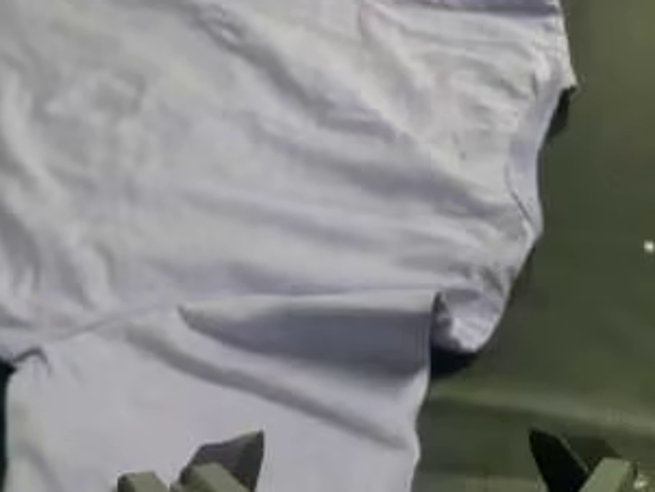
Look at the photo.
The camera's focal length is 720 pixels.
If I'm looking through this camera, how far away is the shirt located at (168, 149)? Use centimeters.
Looks like 40.9 cm.
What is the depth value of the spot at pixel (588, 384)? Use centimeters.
Roughly 28.5 cm from the viewpoint.
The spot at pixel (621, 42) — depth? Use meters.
It's about 0.461 m away.
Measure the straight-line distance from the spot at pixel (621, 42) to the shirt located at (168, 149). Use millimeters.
Just about 295 mm.
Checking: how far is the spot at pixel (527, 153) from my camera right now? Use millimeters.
The camera is 389 mm from the spot at pixel (527, 153).
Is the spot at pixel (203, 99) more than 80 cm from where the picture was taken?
no
